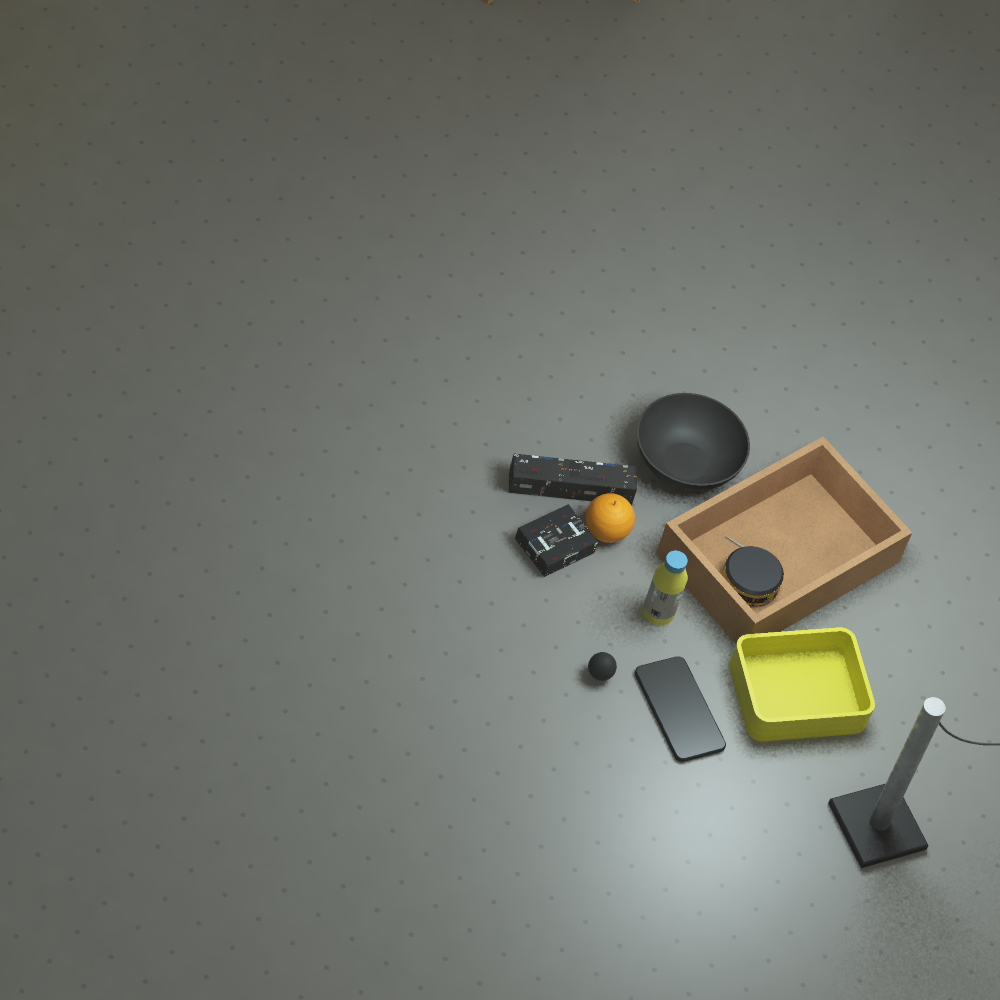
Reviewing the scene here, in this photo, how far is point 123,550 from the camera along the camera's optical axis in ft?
16.45

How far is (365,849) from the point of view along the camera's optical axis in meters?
4.80

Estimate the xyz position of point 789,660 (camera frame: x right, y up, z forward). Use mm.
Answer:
(408, -226, 5086)

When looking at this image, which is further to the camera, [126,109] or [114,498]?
[126,109]

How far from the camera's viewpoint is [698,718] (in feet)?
16.39

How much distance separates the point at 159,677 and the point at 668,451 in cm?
85.7

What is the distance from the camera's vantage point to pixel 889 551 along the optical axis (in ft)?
16.93

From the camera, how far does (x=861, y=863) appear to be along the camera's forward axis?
4898 millimetres

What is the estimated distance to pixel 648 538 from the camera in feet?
16.98

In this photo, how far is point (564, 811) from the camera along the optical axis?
192.20 inches

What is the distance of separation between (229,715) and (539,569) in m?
0.52

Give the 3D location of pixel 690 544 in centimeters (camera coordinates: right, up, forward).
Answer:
(26.9, -6.3, 508.7)

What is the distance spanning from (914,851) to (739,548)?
20.36 inches

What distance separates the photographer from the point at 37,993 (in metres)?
4.59

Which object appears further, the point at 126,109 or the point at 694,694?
the point at 126,109

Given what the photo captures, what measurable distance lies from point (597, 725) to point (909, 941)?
0.52m

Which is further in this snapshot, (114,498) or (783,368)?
(783,368)

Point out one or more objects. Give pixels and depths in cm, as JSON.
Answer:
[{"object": "bottle", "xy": [666, 589], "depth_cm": 501.9}, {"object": "bin", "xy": [801, 684], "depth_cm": 506.5}]
